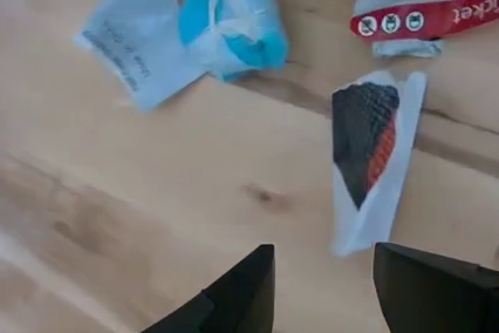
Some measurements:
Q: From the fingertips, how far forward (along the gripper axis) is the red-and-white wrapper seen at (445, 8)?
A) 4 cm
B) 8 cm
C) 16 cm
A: B) 8 cm
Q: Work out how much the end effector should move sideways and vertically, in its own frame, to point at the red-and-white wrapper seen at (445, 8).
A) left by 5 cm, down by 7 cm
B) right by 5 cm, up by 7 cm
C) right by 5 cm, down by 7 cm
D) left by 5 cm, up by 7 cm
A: B) right by 5 cm, up by 7 cm
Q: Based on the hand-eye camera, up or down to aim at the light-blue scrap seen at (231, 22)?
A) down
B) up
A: B) up
